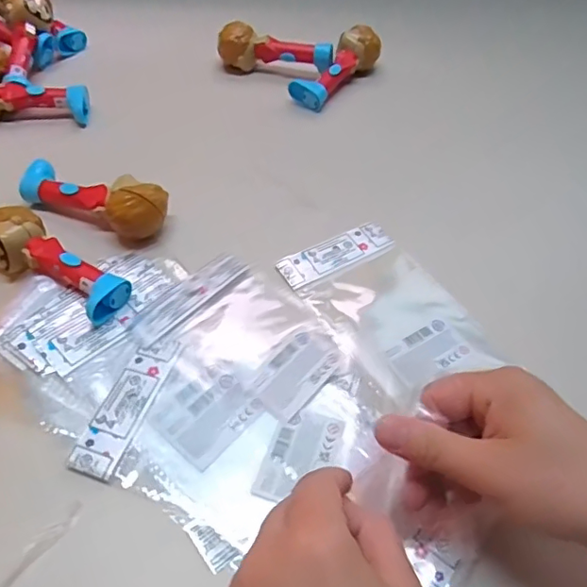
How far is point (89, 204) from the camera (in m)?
0.41
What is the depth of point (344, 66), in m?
0.55
